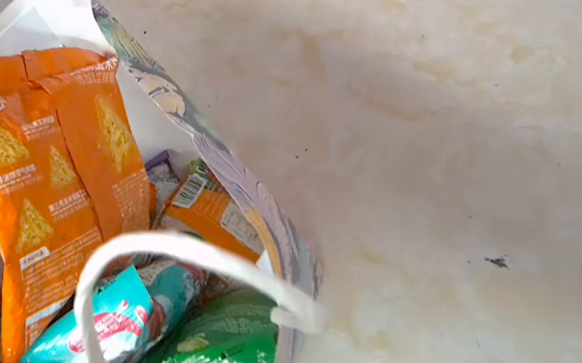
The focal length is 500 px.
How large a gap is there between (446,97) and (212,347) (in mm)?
353

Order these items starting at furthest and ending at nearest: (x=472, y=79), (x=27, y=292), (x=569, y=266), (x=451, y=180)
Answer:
(x=472, y=79), (x=451, y=180), (x=569, y=266), (x=27, y=292)

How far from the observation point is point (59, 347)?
0.690 feet

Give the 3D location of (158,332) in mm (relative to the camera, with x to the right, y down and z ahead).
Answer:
(-61, 65, 228)

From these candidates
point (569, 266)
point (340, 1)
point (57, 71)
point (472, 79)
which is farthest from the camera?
point (340, 1)

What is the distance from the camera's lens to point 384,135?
1.600ft

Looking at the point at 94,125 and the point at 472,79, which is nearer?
the point at 94,125

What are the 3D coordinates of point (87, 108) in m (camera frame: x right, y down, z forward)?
(-0.105, -0.036, 0.242)

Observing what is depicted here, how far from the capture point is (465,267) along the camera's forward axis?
17.16 inches

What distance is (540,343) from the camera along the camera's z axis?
0.412 metres

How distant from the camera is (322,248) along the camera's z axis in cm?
44.8

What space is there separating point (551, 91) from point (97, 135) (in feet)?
1.286

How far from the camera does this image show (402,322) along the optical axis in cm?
42.1

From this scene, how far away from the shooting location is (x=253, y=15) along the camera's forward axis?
0.564 metres

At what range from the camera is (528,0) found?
1.753ft

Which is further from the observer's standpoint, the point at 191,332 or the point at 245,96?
the point at 245,96

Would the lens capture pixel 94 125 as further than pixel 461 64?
No

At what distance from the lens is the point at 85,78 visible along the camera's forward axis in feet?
0.802

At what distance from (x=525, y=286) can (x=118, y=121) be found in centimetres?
31.5

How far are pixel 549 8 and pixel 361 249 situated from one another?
271 mm

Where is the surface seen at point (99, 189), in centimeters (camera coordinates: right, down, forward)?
(-9.6, 0.4, 24.0)

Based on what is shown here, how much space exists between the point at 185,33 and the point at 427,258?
0.330 m

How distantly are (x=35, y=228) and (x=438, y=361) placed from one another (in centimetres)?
30.7
